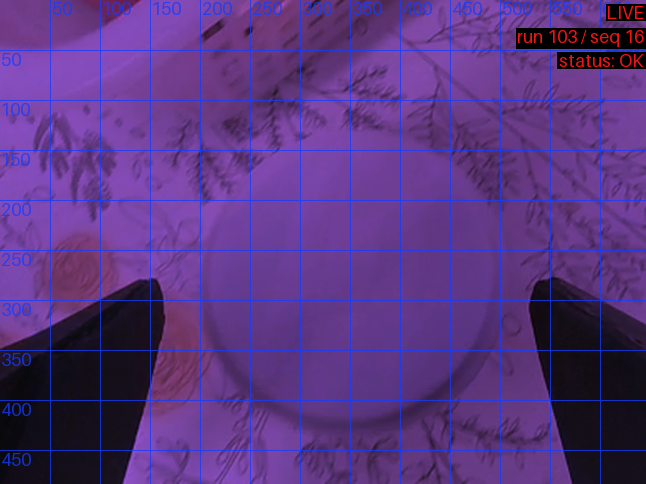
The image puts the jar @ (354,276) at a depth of 0.134 m.
